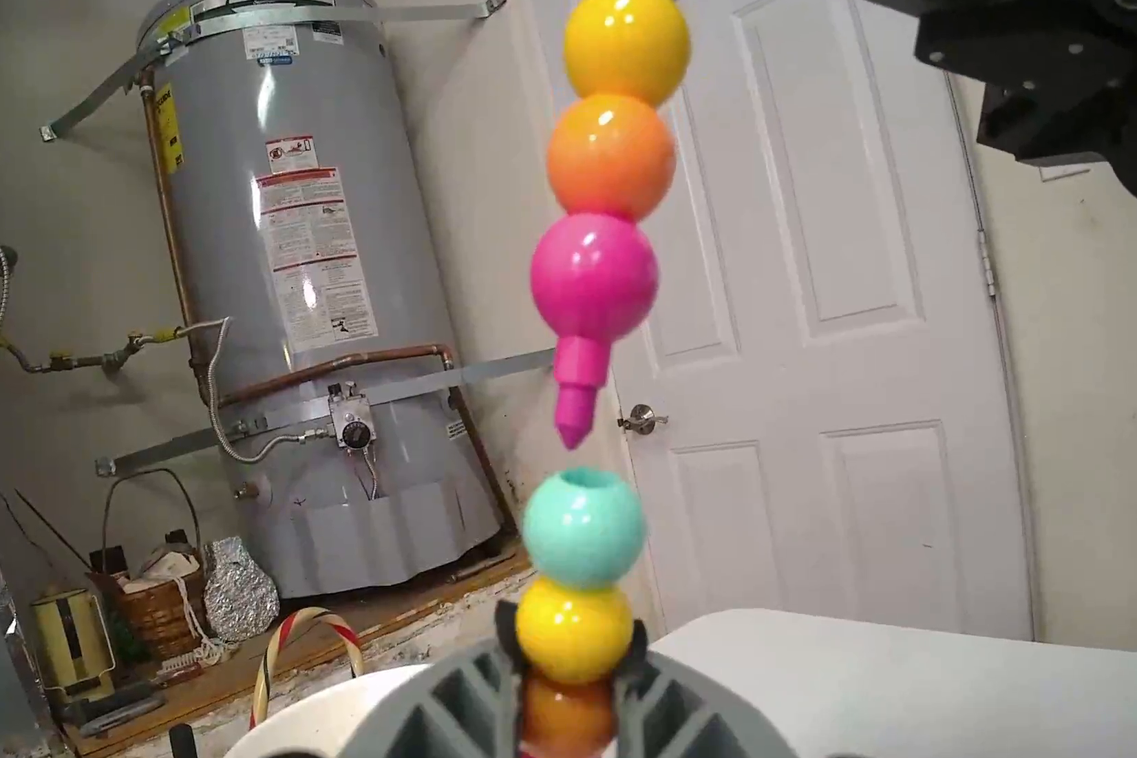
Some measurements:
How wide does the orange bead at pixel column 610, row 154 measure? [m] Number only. 0.018
